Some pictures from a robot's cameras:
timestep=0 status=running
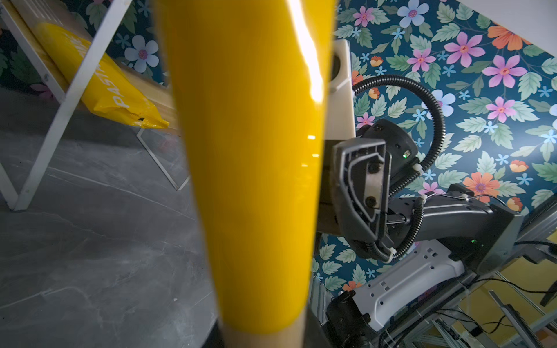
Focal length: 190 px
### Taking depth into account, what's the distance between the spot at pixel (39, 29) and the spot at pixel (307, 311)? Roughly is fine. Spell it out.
three hundred ninety-four millimetres

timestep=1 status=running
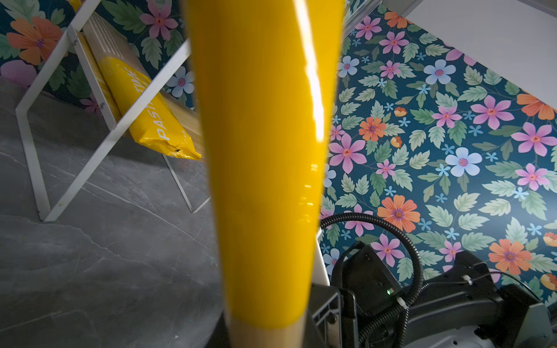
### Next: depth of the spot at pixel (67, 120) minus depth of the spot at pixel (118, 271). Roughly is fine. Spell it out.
one hundred two millimetres

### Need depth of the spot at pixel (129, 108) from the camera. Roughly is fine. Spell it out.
two hundred twelve millimetres

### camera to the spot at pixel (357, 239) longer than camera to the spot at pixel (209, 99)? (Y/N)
Y

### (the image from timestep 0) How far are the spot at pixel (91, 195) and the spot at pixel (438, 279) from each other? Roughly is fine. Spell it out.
six hundred twenty millimetres

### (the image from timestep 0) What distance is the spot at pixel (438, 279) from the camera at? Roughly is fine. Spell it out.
three hundred forty-four millimetres

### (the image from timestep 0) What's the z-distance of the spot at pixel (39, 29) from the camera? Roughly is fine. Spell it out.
two hundred thirty-four millimetres

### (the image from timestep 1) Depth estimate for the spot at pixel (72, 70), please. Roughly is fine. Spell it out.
four hundred four millimetres

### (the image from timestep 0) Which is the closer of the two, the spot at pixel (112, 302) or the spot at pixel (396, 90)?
the spot at pixel (112, 302)

